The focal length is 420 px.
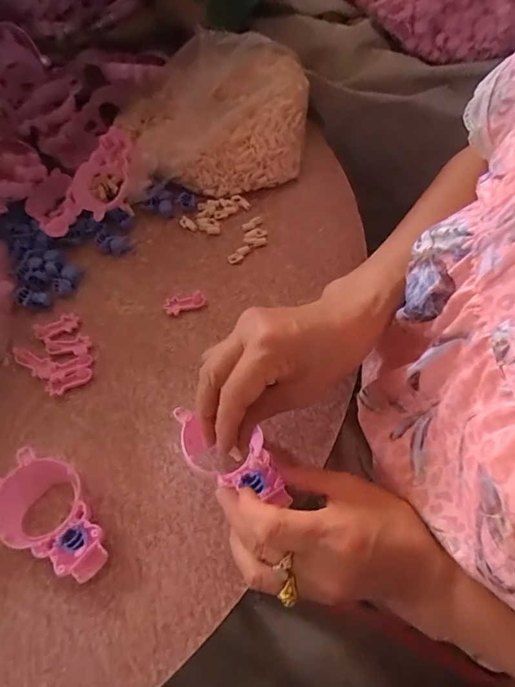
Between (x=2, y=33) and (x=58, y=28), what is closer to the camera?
(x=2, y=33)

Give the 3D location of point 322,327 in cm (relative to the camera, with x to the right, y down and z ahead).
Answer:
(4.0, -1.0, 25.7)

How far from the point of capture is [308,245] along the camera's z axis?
441 millimetres

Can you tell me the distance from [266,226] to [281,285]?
81 millimetres

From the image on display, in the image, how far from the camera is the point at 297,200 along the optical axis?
1.560 ft

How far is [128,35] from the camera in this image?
0.64 metres

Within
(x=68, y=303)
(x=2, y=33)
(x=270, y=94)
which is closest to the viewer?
(x=68, y=303)

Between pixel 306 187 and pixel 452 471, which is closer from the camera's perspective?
pixel 452 471

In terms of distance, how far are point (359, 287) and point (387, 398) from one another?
3.34 inches

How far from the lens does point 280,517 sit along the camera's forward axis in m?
0.22

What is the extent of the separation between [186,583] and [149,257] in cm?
31.3

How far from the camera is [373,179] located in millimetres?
637

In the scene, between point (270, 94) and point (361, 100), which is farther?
point (361, 100)

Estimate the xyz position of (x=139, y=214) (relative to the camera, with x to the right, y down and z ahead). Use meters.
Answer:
(-0.135, -0.147, 0.476)

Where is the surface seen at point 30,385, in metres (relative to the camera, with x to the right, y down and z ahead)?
(-0.206, 0.038, 0.377)

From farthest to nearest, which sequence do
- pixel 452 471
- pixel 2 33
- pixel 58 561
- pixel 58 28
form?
1. pixel 58 28
2. pixel 2 33
3. pixel 58 561
4. pixel 452 471

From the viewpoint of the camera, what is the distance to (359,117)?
569 mm

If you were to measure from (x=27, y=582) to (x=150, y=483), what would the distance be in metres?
0.10

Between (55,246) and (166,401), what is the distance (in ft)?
0.77

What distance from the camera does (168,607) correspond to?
282mm

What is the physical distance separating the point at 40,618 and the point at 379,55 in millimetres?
691

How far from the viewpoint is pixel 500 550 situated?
0.20 m

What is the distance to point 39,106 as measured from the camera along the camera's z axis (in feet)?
1.94
